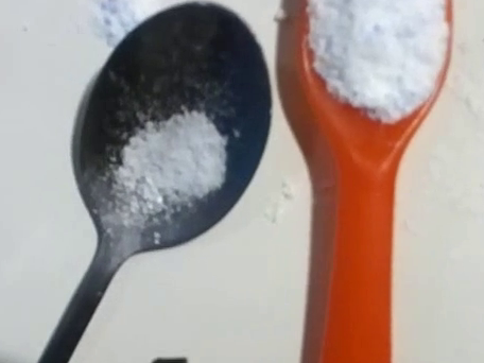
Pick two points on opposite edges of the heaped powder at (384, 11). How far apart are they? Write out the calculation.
True size ≈ 3.0 cm
Edge pixels: (307, 11), (448, 11)
Apparent size = 448 - 307 = 141 px
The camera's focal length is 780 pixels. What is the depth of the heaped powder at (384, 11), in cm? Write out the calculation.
Distance = focal length * true size / apparent size = 780 * 3.0 / 141 = 16.6 cm
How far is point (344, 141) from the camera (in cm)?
16.8
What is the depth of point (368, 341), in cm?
17.6
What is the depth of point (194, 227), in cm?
17.8
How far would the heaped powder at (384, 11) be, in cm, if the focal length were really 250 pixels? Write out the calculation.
Distance = focal length * true size / apparent size = 250 * 3.0 / 141 = 5.3 cm
